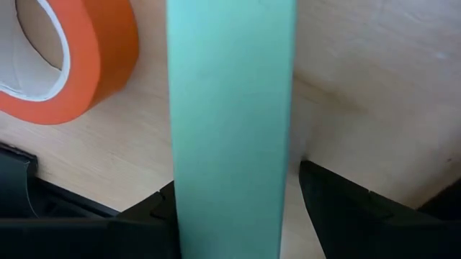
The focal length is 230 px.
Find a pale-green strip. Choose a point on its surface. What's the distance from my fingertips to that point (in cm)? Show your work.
Where the fingertips would meet: at (254, 170), depth ~ 10.9 cm
Pale-green strip: at (231, 35), depth ~ 4.8 cm
Ahead = object depth - fingertip depth = 4.8 - 10.9 = -6.1 cm
Right of the fingertips ~ -1.1 cm
Down from the fingertips ~ -3.8 cm
Total distance = sqrt(ahead**2 + right**2 + down**2) = sqrt((-6.1)**2 + (-1.1)**2 + (-3.8)**2) = 7.3 cm
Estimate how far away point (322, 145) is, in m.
0.101
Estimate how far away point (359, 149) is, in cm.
9.9
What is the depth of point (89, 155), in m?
0.125
